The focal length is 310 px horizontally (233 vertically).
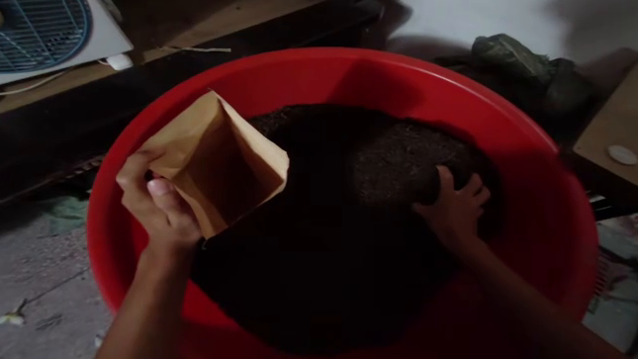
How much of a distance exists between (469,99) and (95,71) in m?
0.672

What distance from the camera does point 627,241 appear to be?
1.158 m

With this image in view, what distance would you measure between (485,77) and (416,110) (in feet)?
1.503

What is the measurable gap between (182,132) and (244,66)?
0.244m

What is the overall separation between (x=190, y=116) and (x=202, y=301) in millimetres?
335

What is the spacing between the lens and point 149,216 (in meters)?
0.262

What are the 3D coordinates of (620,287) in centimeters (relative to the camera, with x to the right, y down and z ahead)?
(100.1, 46.3, 111.2)

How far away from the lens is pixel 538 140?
45.2 cm

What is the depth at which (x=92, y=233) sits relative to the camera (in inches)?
13.59

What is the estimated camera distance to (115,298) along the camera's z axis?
321mm

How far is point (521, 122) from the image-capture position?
18.41 inches

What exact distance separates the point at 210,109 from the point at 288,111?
0.993 feet

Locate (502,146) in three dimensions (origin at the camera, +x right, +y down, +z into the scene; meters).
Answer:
(0.293, -0.073, 0.494)

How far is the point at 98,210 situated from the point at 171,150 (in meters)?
0.164

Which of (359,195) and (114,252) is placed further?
(359,195)

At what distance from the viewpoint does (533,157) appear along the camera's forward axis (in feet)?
1.495

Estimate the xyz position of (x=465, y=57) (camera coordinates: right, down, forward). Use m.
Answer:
(0.448, -0.495, 0.894)

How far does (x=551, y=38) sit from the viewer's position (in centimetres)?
74.6

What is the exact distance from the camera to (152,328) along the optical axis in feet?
0.954
